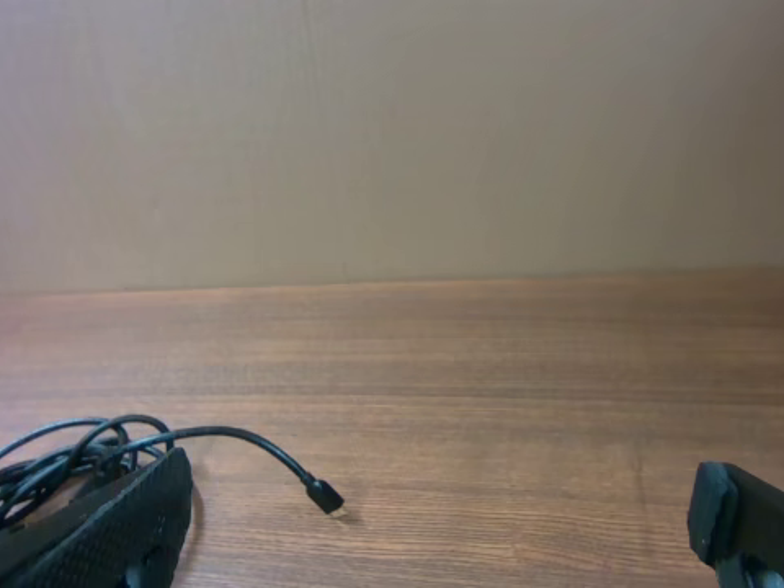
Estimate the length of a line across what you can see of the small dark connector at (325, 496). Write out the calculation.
True size ≈ 2.8 cm
Edge pixels: (310, 481), (342, 514)
Size in the image = √((342 - 310)² + (514 - 481)²) = 46 px
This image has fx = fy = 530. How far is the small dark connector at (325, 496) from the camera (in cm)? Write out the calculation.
Depth = focal length × true size / size in the image = 530 × 2.8 / 46 = 32.3 cm
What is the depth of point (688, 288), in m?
0.567
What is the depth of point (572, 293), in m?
0.580
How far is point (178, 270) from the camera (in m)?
0.692
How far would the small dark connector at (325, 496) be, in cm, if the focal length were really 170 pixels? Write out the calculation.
Depth = focal length × true size / size in the image = 170 × 2.8 / 46 = 10.3 cm
